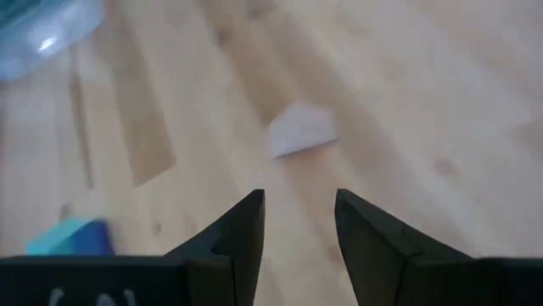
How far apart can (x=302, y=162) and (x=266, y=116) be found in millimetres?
58

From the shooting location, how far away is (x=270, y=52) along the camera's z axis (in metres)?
0.285

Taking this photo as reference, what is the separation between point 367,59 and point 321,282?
0.191 m

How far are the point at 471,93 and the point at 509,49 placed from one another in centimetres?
4.9

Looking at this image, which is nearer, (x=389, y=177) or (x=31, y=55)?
(x=389, y=177)

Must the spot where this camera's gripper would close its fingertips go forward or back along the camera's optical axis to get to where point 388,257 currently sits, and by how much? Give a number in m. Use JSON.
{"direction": "back", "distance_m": 0.044}

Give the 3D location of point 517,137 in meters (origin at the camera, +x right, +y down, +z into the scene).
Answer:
(0.170, -0.012, 0.190)

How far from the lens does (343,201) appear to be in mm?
96

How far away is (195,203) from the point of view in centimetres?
24.3

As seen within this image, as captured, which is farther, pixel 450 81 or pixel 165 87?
pixel 165 87

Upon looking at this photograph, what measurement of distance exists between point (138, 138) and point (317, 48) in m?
0.207

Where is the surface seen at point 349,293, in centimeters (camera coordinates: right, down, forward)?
(5.0, 9.3, 18.4)

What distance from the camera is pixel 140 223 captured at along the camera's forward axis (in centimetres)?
25.1

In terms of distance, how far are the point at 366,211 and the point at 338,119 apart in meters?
0.159

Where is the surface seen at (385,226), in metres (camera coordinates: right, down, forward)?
(0.030, 0.019, 0.074)

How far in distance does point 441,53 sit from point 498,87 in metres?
0.051

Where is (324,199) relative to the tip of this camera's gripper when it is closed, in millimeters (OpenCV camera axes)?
(28, 16, 103)

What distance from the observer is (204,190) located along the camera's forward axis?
245 mm

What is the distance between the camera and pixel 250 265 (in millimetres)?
78

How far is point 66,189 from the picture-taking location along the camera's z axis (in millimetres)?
294

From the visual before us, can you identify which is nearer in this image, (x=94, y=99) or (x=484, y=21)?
(x=484, y=21)

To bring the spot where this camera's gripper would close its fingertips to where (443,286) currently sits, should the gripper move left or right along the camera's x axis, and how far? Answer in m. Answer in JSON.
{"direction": "right", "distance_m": 0.018}

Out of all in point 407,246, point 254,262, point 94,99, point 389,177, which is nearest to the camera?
point 407,246

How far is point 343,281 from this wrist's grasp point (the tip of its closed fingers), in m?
0.110

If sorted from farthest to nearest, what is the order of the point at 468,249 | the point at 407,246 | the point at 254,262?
the point at 468,249
the point at 254,262
the point at 407,246

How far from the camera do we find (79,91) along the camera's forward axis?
353 mm

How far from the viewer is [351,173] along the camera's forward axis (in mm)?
214
